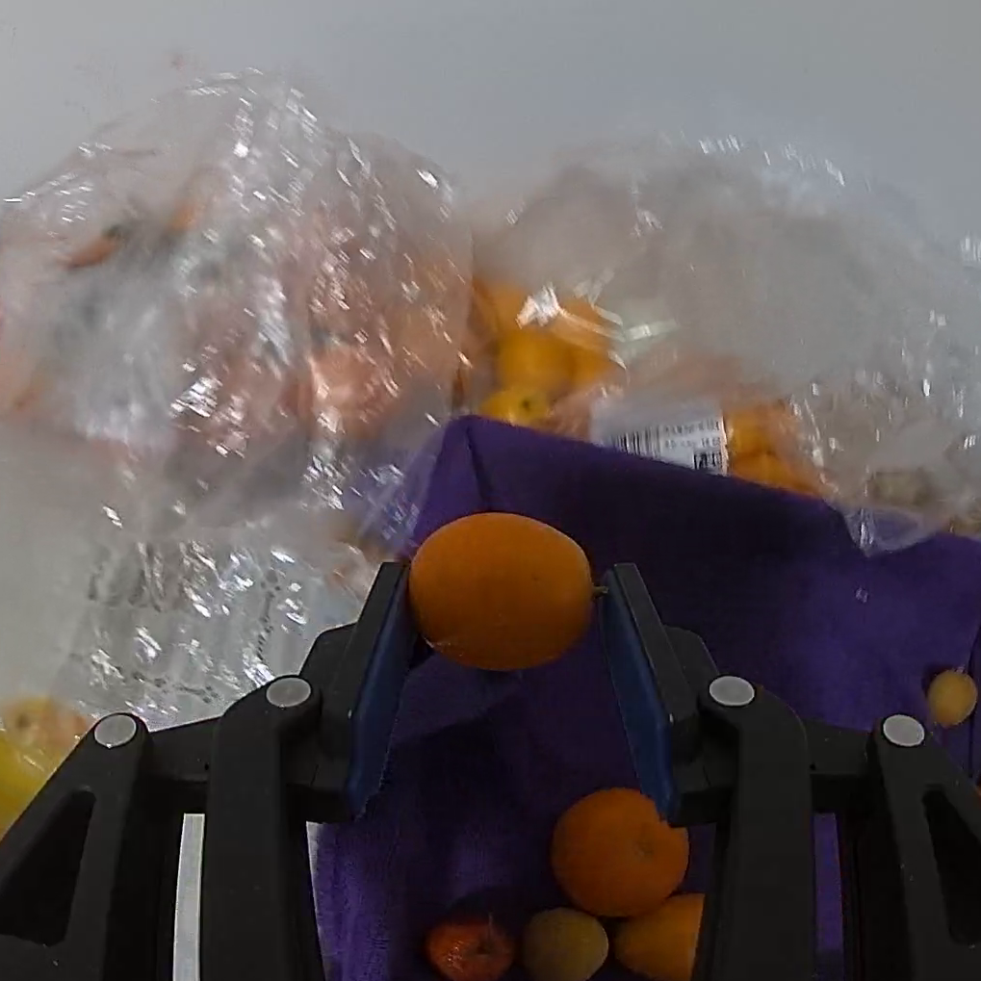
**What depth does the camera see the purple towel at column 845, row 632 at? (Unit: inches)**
About 8.7 inches from the camera.

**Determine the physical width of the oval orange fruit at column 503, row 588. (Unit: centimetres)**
Probably around 3.5 centimetres.

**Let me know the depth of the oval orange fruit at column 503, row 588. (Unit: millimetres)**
Around 104 millimetres.

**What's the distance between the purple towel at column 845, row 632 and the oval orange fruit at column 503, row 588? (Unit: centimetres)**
My estimate is 20.1 centimetres.

